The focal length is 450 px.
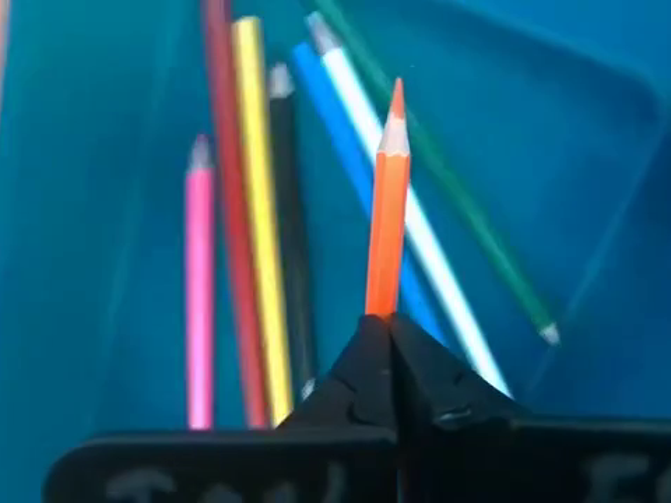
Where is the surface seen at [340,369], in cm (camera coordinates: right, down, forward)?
(0.1, 2.0, 7.5)

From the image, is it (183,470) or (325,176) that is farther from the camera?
(325,176)

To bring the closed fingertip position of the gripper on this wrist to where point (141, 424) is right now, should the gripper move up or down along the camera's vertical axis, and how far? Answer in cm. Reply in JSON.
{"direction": "down", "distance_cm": 5.1}

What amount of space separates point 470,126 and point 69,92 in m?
0.12

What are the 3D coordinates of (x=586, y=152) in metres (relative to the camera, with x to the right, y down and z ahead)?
(0.089, -0.035, 0.161)

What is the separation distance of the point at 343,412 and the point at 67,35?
10.2cm

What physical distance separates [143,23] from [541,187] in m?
0.14

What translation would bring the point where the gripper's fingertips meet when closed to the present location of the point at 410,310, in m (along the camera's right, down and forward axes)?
(0.018, 0.003, 0.060)

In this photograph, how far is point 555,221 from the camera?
0.17 meters

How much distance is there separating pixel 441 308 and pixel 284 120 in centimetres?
8.8

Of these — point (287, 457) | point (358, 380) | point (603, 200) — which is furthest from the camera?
point (603, 200)

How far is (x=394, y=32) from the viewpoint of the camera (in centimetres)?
14.7

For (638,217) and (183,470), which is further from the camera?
(638,217)

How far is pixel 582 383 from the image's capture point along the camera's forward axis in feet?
0.55

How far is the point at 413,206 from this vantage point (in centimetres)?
15.8

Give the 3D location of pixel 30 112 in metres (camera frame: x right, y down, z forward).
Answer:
(-0.066, -0.030, 0.097)

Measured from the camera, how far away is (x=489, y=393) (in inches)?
2.64

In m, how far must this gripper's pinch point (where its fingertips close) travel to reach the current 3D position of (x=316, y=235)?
0.06

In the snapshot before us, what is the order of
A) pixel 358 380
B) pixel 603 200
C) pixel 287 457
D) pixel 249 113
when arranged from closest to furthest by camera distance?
pixel 287 457, pixel 358 380, pixel 249 113, pixel 603 200

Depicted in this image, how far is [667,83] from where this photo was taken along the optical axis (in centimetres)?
15.2

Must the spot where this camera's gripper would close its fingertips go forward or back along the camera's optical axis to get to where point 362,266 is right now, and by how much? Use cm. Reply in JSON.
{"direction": "forward", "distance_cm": 5.7}

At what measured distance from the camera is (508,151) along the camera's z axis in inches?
6.28

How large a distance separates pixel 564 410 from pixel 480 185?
91mm

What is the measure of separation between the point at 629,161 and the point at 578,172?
0.02 meters

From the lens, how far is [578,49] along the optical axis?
150 millimetres

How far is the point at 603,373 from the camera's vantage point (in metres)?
0.16

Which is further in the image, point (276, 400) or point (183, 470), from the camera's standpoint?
point (276, 400)
